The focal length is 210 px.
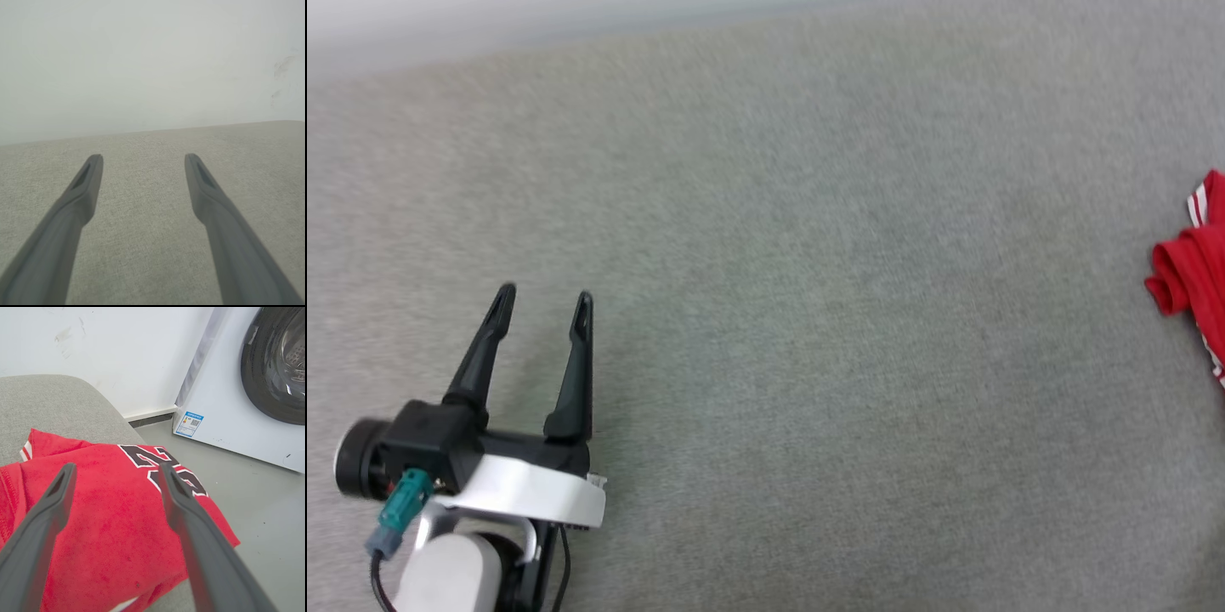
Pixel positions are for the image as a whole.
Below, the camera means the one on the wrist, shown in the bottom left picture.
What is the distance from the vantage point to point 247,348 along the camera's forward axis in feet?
2.14

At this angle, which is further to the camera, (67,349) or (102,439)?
(67,349)

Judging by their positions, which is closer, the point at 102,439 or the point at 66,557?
the point at 66,557

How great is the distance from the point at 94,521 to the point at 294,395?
0.77 metres

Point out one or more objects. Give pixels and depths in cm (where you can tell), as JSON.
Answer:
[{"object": "white front-loading washing machine", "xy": [268, 387]}, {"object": "garment", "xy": [107, 518], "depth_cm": 16.1}]

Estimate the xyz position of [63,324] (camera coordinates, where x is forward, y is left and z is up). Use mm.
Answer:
(454, 210, 322)

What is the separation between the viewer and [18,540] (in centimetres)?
5.9

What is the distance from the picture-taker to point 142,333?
598 millimetres

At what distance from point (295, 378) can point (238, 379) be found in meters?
0.16

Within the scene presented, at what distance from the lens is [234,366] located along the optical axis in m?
0.71

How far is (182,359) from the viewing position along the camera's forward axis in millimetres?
757

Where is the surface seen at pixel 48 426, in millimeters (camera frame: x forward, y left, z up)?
(260, 140, 46)

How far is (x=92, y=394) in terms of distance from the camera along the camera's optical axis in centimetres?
36.8

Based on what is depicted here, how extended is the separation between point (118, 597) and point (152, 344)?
67.9 centimetres

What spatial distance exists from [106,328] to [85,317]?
65 mm

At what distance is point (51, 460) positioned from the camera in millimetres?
179

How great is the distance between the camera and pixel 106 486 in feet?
0.59

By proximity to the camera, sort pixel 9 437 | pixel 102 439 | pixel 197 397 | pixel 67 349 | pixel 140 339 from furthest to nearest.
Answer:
pixel 197 397 → pixel 140 339 → pixel 67 349 → pixel 102 439 → pixel 9 437
